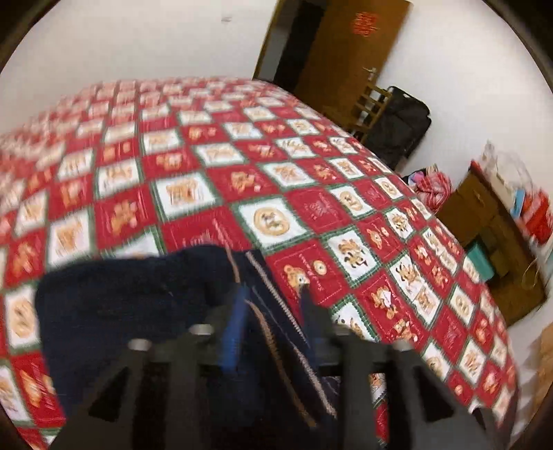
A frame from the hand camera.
Of pixel [349, 89] and pixel [153, 99], which is a longer way from the camera?
Pixel [349, 89]

Find the depth of the red striped bag at [433, 187].
Around 47.6 inches

What's the straight distance from pixel [311, 158] over to the black bag at [401, 128]?
Around 63.1 inches

Which is the more distant of the bedspread at [242, 166] and pixel [152, 89]?
Pixel [152, 89]

Is pixel [447, 179] nearer the camera than the black bag at [401, 128], or is it the reverse?
Pixel [447, 179]

what depth is pixel [190, 156] at
Around 13.4 inches

